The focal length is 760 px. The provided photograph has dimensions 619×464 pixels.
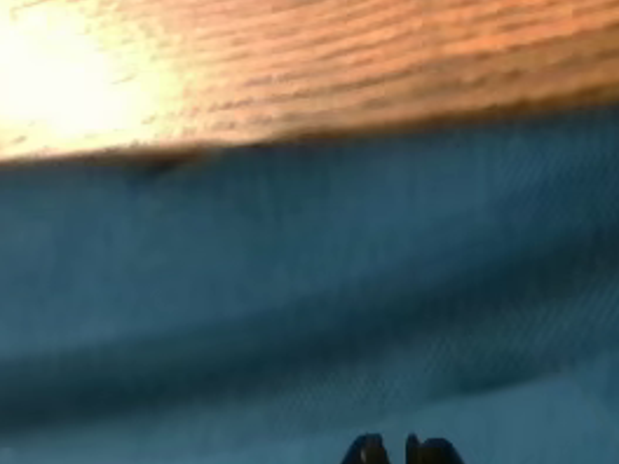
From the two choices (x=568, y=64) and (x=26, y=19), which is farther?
(x=26, y=19)

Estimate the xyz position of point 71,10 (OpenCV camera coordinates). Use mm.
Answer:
(-45, -43, 151)

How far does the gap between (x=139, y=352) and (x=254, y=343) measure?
0.03m

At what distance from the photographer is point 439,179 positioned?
0.430 feet

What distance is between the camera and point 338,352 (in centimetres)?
14.8

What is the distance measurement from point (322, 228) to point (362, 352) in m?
0.03

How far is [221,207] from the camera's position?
0.489 feet

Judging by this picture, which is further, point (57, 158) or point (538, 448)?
point (57, 158)

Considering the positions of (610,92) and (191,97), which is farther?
(191,97)

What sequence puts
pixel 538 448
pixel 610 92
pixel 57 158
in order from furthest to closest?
pixel 57 158 → pixel 538 448 → pixel 610 92

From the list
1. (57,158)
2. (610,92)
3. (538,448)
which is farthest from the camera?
(57,158)

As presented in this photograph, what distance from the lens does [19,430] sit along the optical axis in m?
0.18

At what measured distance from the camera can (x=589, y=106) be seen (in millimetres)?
119

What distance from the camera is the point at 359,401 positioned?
0.15m

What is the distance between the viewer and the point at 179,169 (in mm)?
152

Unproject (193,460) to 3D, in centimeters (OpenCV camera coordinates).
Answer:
(-2.3, 4.8, 16.6)

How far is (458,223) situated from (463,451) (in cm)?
4.5

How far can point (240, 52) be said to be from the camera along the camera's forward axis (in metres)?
0.14

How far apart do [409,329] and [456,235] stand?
0.82 inches

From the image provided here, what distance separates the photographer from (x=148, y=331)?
0.16 metres

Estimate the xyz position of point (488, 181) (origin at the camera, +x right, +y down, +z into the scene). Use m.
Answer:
(0.031, -0.009, 0.128)

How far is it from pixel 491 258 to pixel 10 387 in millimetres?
114
